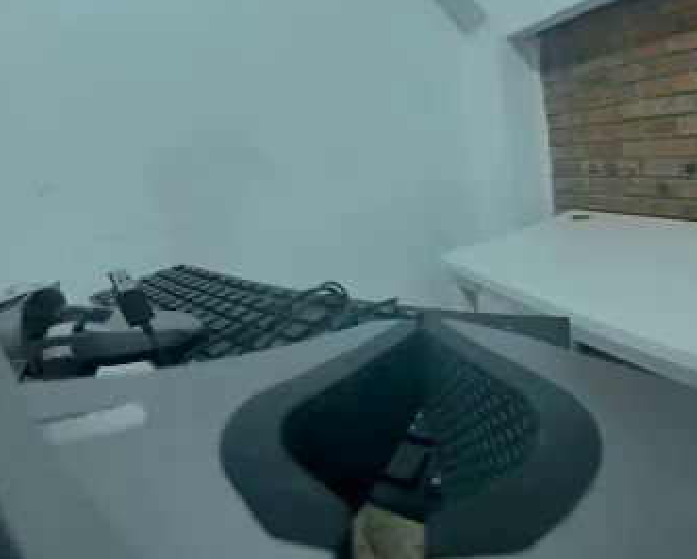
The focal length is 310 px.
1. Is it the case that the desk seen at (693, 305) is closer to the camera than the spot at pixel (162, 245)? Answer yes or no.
yes
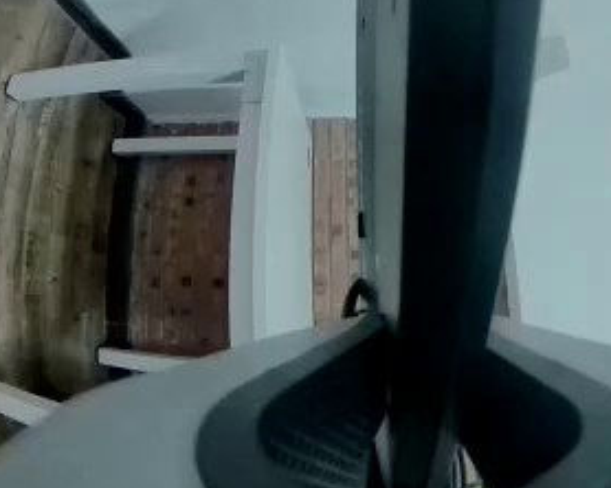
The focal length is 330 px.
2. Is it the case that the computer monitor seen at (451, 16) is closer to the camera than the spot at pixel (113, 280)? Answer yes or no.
yes
